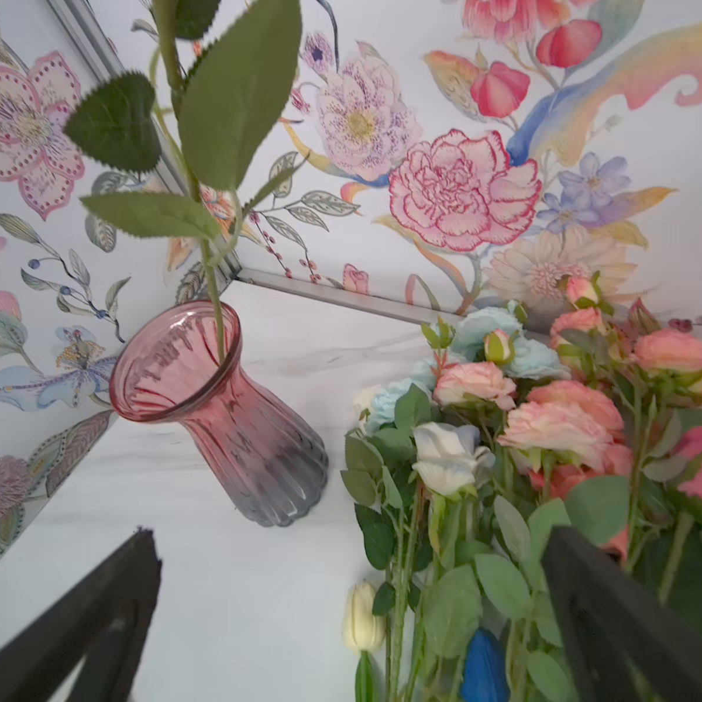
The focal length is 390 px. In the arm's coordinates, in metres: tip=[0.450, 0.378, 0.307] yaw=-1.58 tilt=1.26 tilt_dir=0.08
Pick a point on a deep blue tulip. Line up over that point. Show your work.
Deep blue tulip: pixel (485, 668)
Spot straight below the gripper: (454, 685)
Error right in the picture ≈ 0.023 m
Error up in the picture ≈ 0.007 m
Picture right, in the arm's axes = (cos(yaw), sin(yaw)) = (cos(-1.58), sin(-1.58)) = (-0.009, -1.000)
Picture up, in the arm's axes = (-sin(yaw), cos(yaw)) = (1.000, -0.009)
Move = error right × picture right + error up × picture up = 0.023 × (-0.009, -1.000) + 0.007 × (1.000, -0.009) = (0.007, -0.023) m
New position = tip + move = (0.450, 0.378) + (0.007, -0.023) = (0.457, 0.355) m
Distance to move = √(0.007² + (-0.023)²) = 0.024 m
Already lined up (within 0.02 m)? 0.024 ≥ 0.02, so no
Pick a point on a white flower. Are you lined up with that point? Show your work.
White flower: pixel (450, 464)
Spot straight below the gripper: (454, 685)
Error right in the picture ≈ 0.024 m
Error up in the picture ≈ 0.114 m
Picture right, in the arm's axes = (cos(yaw), sin(yaw)) = (cos(-1.58), sin(-1.58)) = (-0.009, -1.000)
Picture up, in the arm's axes = (-sin(yaw), cos(yaw)) = (1.000, -0.009)
Move = error right × picture right + error up × picture up = 0.024 × (-0.009, -1.000) + 0.114 × (1.000, -0.009) = (0.114, -0.025) m
New position = tip + move = (0.450, 0.378) + (0.114, -0.025) = (0.564, 0.353) m
Distance to move = √(0.114² + (-0.025)²) = 0.117 m
Lined up (within 0.02 m)? 0.117 ≥ 0.02, so no
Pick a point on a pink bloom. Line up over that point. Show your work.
Pink bloom: pixel (461, 198)
Spot straight below the gripper: (454, 685)
Error right in the picture ≈ 0.082 m
Error up in the picture ≈ 0.338 m
Picture right, in the arm's axes = (cos(yaw), sin(yaw)) = (cos(-1.58), sin(-1.58)) = (-0.009, -1.000)
Picture up, in the arm's axes = (-sin(yaw), cos(yaw)) = (1.000, -0.009)
Move = error right × picture right + error up × picture up = 0.082 × (-0.009, -1.000) + 0.338 × (1.000, -0.009) = (0.337, -0.085) m
New position = tip + move = (0.450, 0.378) + (0.337, -0.085) = (0.787, 0.293) m
Distance to move = √(0.337² + (-0.085)²) = 0.348 m
Already lined up (within 0.02 m)? 0.348 ≥ 0.02, so no
